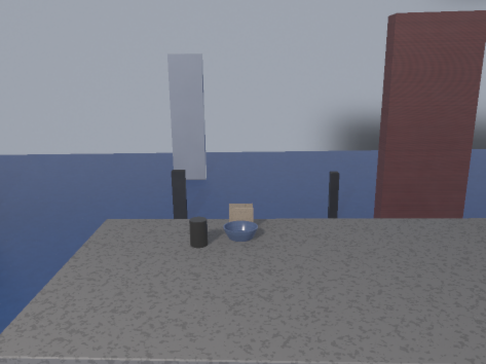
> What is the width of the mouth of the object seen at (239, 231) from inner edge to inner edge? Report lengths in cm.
7.9 centimeters
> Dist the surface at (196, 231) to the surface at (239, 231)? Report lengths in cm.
13.6 centimeters
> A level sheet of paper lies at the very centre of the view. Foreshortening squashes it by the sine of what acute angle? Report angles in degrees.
14°
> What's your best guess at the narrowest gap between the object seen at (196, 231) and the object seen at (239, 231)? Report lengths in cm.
4.6 centimeters
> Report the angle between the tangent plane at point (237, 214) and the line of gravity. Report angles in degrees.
0°
